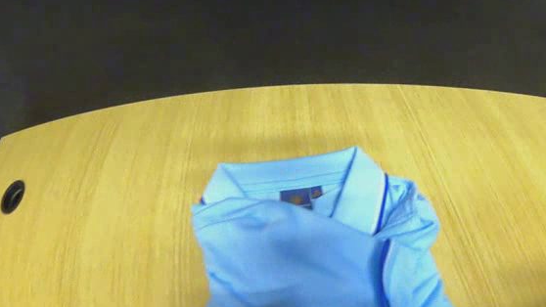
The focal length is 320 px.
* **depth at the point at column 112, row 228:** 28.8 centimeters
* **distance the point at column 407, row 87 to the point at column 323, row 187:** 21.7 centimeters
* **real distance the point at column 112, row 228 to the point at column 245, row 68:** 25.2 centimeters
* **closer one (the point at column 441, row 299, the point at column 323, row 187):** The point at column 441, row 299
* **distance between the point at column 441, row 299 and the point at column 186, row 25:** 38.5 centimeters
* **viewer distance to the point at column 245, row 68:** 37.8 centimeters
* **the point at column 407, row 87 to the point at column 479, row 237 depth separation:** 15.9 centimeters
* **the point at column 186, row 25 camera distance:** 30.7 centimeters
